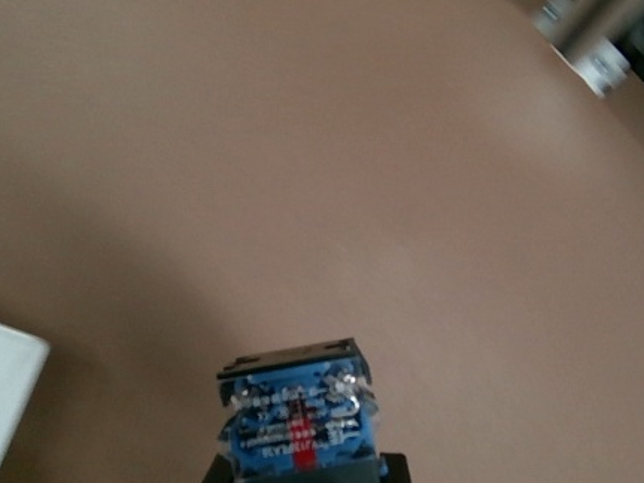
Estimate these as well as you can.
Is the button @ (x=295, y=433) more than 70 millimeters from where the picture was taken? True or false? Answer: True
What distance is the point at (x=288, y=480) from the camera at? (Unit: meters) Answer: ~0.134 meters
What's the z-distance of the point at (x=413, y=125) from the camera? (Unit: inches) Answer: ~17.4 inches
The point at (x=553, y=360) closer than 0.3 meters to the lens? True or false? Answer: False
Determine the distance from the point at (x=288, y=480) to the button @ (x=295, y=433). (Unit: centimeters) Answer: ~1.1 centimeters
